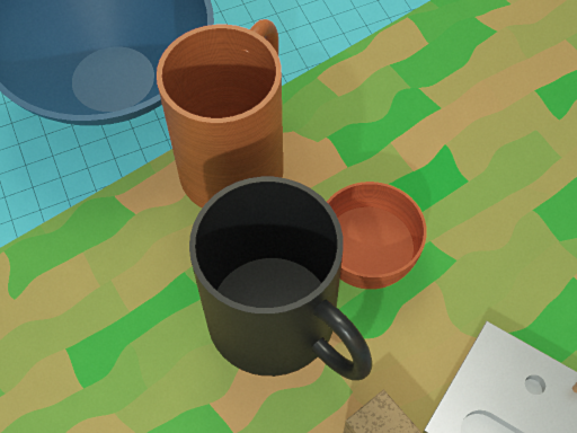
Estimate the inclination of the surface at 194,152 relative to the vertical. 0°
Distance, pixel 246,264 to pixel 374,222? 9 centimetres
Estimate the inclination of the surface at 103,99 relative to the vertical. 90°
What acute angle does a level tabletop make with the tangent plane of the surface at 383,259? 0°
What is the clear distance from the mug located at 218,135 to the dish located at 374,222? 4 centimetres
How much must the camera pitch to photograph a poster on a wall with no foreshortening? 61°
